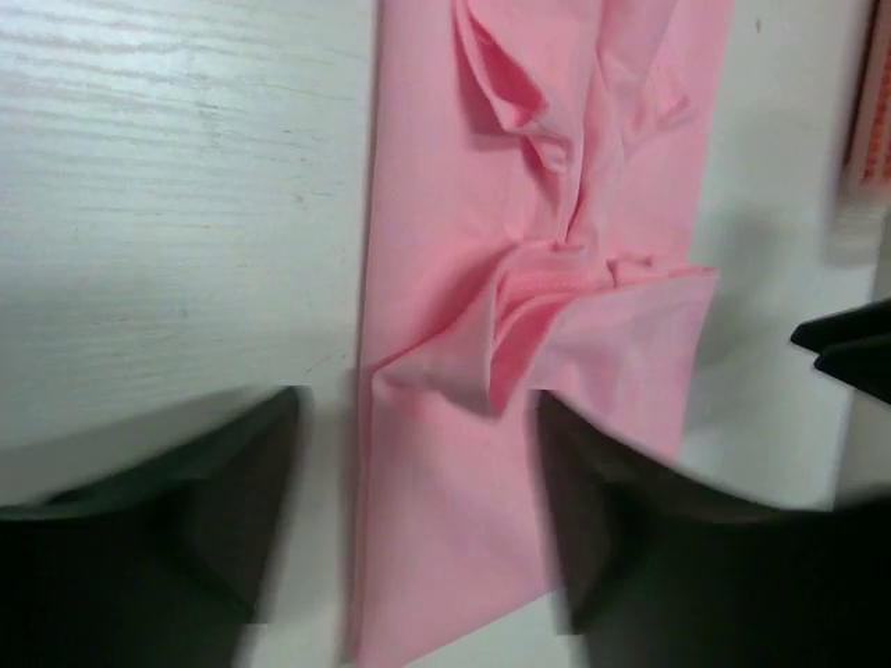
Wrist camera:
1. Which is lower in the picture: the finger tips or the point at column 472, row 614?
the point at column 472, row 614
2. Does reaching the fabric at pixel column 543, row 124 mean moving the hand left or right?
right
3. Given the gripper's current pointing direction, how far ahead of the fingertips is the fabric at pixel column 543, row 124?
117 mm
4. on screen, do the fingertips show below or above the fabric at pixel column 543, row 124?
below
